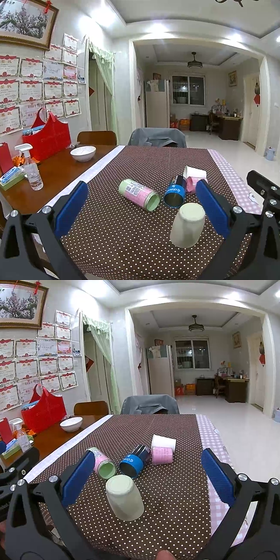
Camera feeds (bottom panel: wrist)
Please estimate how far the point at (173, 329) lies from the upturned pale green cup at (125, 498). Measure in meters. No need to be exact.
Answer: 5.09 m
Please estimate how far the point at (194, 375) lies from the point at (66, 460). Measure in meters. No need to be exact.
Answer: 5.02 m
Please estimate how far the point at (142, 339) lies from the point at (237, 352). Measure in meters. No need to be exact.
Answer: 3.14 m
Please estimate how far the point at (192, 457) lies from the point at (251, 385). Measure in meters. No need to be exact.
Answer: 3.86 m
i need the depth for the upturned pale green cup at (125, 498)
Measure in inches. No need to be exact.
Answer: 9 in
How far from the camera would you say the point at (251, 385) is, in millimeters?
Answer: 2685 mm
